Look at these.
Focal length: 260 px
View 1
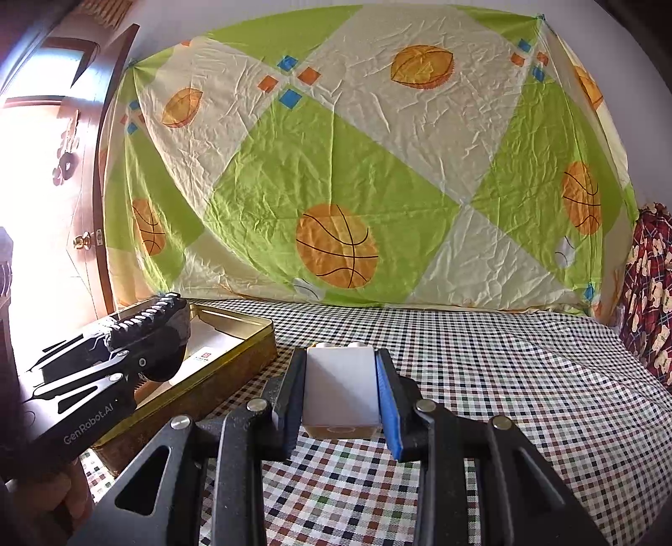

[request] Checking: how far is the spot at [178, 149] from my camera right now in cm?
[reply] 46.6 cm.
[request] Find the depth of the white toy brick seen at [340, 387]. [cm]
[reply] 10.3 cm.
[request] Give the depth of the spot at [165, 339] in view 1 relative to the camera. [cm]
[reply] 13.8 cm.
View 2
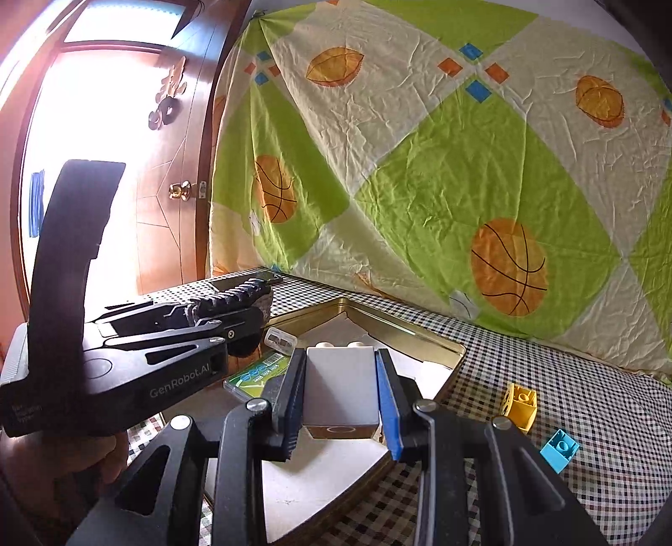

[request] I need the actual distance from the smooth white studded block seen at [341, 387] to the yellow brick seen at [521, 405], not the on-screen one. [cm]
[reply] 20.7 cm.
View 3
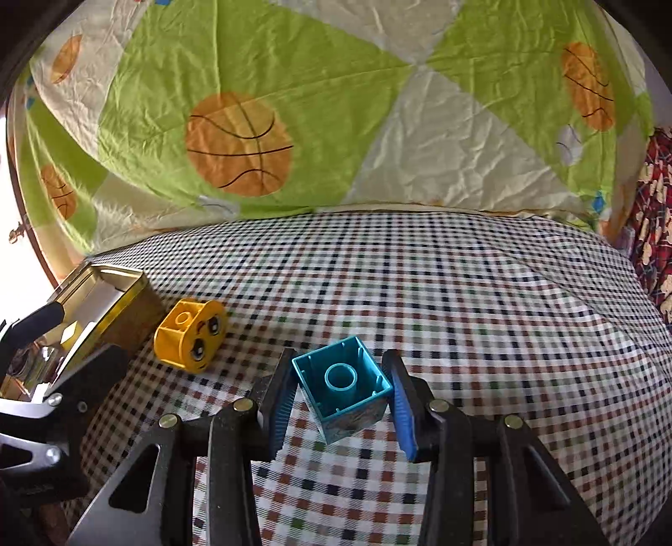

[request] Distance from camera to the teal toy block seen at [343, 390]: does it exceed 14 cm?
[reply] No.
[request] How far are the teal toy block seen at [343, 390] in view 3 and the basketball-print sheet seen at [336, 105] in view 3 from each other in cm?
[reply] 30.1 cm.
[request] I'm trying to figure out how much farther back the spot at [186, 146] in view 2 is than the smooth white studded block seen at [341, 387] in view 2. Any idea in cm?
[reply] 54.2 cm.
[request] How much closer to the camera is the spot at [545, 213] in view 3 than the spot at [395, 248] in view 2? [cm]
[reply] 18.0 cm.
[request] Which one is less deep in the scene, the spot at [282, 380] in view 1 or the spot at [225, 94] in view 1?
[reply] The spot at [282, 380] in view 1.
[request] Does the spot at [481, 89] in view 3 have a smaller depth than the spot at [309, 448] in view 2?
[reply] No.
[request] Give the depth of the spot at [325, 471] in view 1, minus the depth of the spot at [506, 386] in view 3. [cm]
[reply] 3.0 cm.
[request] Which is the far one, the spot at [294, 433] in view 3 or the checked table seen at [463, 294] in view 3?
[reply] The checked table seen at [463, 294] in view 3.
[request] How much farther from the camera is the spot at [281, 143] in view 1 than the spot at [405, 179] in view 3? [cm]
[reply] 12.6 cm.
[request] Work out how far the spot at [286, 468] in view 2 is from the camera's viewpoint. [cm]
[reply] 15.5 cm.
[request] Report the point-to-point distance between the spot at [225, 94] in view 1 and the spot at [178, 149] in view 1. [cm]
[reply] 17.3 cm.
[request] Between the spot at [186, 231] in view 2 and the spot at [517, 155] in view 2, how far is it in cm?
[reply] 89.4 cm.
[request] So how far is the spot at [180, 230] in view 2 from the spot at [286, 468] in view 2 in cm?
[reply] 83.6 cm.
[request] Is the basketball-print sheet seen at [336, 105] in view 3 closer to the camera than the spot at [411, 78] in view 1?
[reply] Yes.
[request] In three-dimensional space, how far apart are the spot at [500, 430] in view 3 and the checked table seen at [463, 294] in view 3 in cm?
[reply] 17.0 cm.
